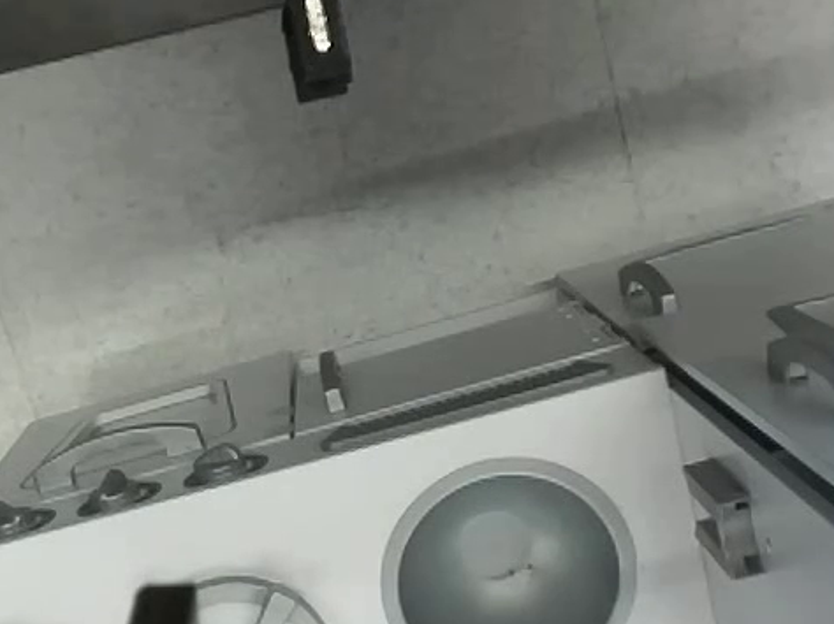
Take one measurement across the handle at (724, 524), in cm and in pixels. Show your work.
True size ≈ 6.9 cm
Edges: (711, 460), (735, 579)
Size in the image = √((735 − 711)² + (579 − 460)²) = 121 px
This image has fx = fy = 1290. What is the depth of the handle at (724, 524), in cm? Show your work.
Distance = focal length × true size ÷ size in the image = 1290 × 6.9 ÷ 121 = 73.6 cm
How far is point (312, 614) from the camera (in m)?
0.84
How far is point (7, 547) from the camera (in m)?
0.84
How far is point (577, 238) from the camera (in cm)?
124.5
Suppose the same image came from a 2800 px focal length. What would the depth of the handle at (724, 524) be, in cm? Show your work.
Distance = focal length × true size ÷ size in the image = 2800 × 6.9 ÷ 121 = 159.7 cm
